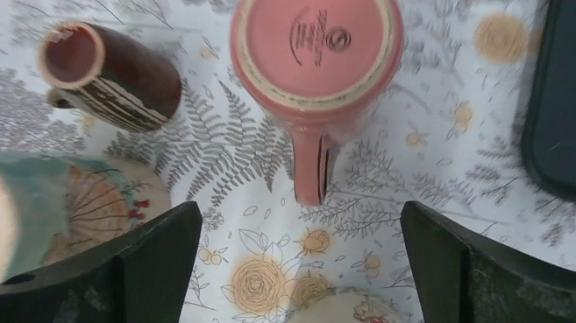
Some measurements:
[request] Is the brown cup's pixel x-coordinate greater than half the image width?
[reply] No
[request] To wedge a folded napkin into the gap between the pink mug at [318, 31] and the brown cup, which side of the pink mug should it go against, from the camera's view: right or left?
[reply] Left
